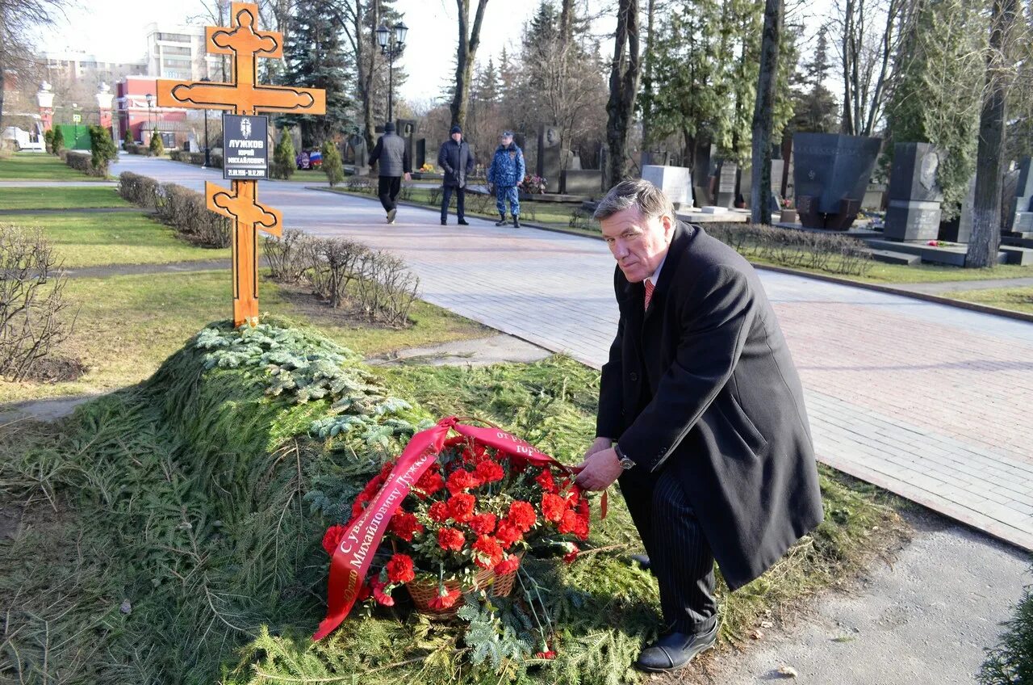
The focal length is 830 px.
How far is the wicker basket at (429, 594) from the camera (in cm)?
257.8
